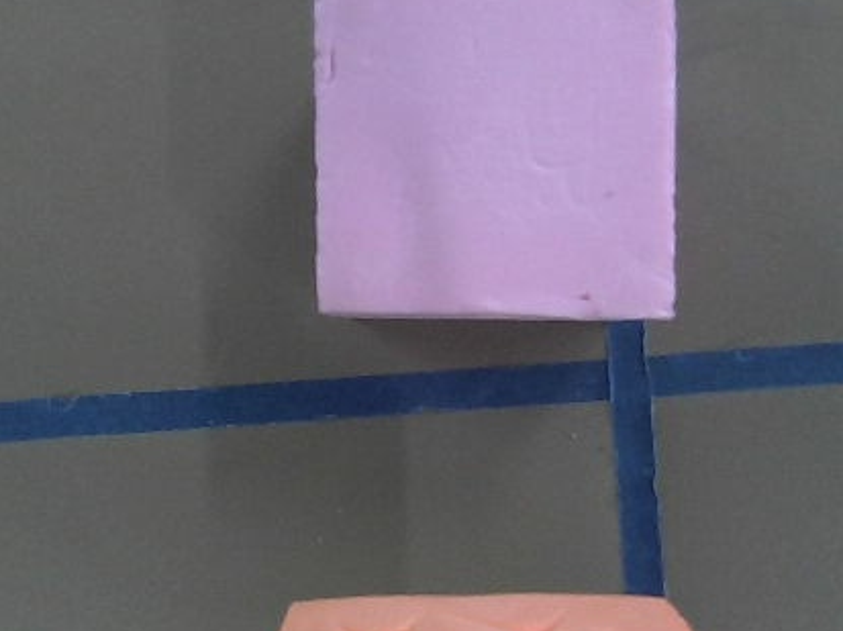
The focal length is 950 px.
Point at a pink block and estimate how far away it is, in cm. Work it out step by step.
Location: (497, 105)
Endpoints: (317, 143), (672, 143)
Size in the image = 672 - 317 = 355 px
Real size: about 6.1 cm
Distance from the camera = focal length * real size / size in the image = 950 * 6.1 / 355 = 16.3 cm
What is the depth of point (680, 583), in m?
0.226
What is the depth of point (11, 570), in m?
0.227
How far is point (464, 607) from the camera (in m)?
0.144
